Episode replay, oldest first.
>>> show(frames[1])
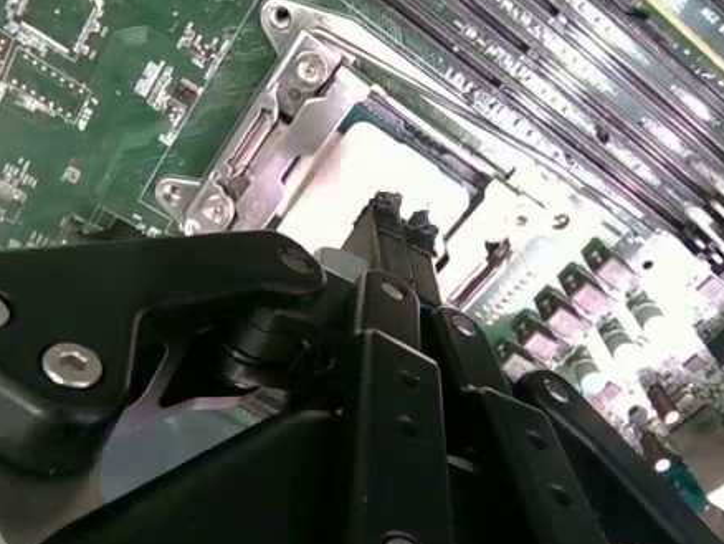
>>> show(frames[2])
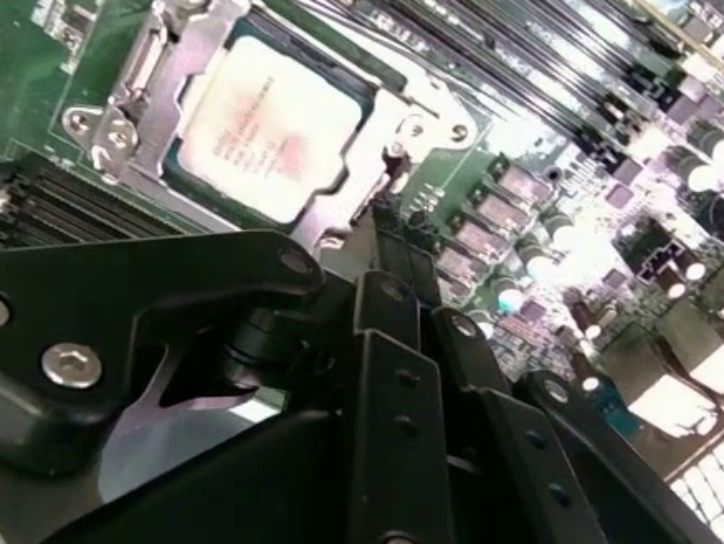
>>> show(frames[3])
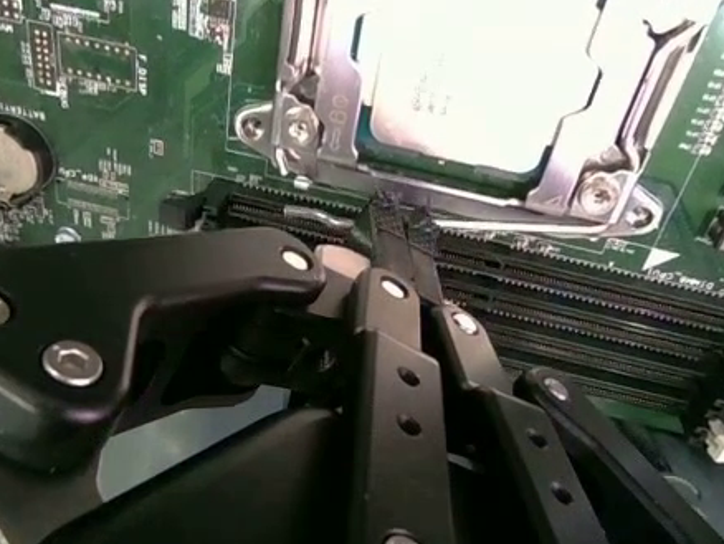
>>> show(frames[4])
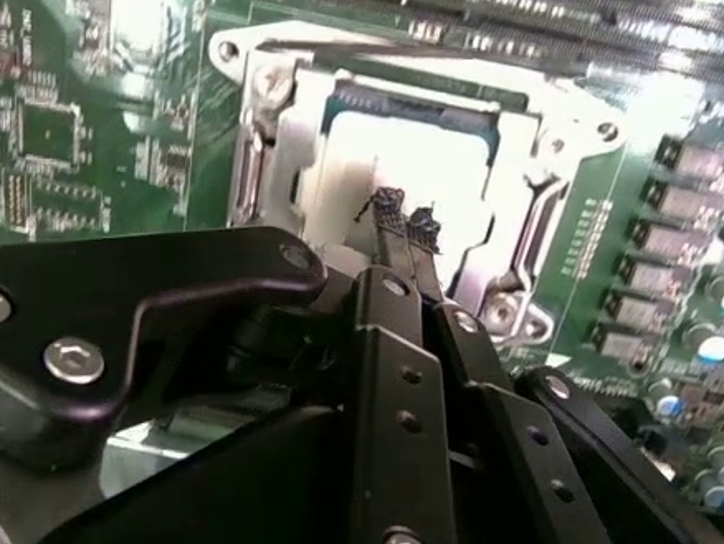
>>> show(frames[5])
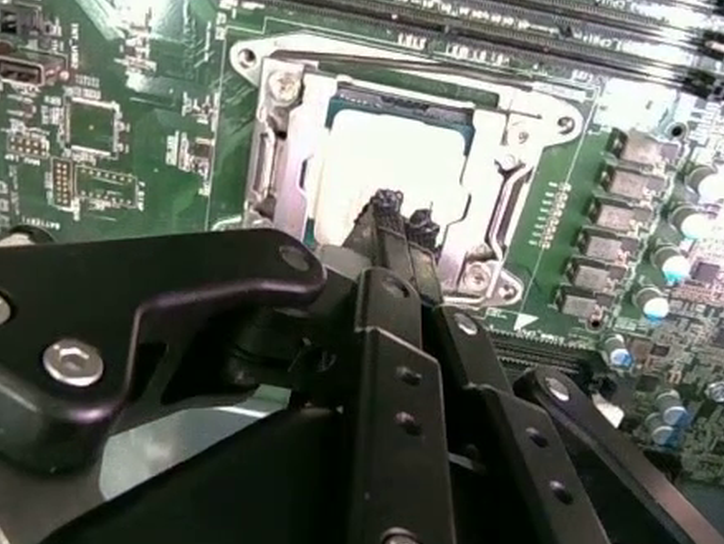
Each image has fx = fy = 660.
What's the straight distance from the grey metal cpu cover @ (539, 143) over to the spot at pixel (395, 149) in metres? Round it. 0.04
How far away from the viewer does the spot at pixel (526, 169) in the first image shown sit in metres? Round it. 0.18
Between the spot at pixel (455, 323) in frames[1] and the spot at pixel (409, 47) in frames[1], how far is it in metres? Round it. 0.07
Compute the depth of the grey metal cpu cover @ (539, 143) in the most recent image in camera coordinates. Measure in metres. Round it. 0.19
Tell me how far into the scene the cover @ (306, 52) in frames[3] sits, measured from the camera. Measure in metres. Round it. 0.14
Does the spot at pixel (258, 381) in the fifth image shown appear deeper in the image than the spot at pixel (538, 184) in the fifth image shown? No.
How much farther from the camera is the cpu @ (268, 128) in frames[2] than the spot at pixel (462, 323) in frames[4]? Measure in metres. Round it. 0.05
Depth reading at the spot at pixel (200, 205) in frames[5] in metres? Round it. 0.21
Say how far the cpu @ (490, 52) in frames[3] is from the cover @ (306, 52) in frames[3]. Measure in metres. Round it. 0.04
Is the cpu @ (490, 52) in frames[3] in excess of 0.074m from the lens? Yes.
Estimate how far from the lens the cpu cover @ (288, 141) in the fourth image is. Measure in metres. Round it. 0.16
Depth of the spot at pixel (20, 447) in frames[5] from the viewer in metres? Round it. 0.07
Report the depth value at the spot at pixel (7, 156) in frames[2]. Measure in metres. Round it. 0.19
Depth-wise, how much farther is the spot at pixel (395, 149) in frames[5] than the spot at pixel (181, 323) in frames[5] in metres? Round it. 0.10
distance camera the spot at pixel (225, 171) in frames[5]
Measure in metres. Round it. 0.20
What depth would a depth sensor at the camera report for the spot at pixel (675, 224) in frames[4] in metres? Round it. 0.17
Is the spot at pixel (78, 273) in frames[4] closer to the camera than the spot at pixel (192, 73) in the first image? Yes.
